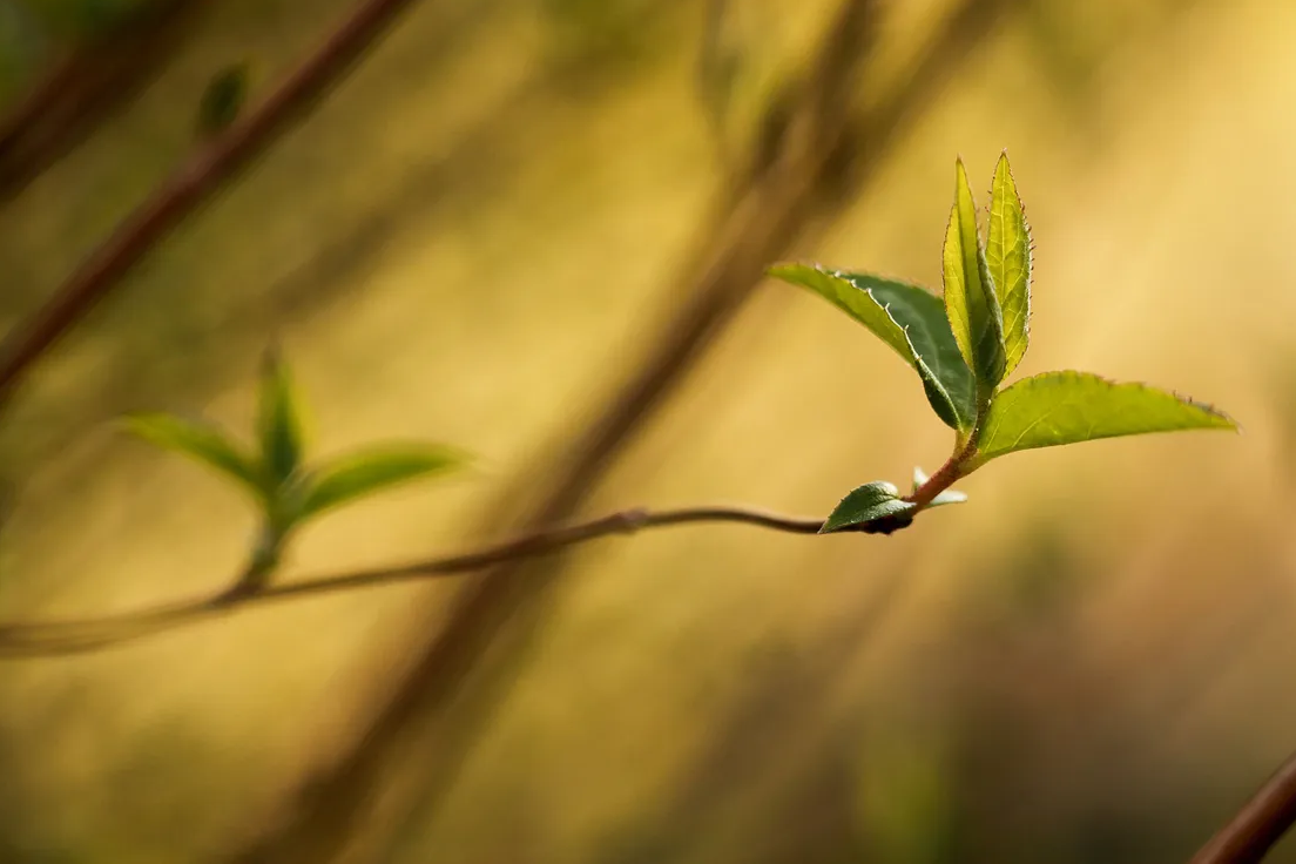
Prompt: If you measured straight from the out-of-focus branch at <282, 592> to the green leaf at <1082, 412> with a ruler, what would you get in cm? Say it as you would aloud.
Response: Eight centimetres

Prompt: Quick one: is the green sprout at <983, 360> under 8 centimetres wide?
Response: Yes

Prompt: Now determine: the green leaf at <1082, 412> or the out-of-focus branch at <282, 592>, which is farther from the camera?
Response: The out-of-focus branch

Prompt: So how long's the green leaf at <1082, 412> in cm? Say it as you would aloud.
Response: Two centimetres

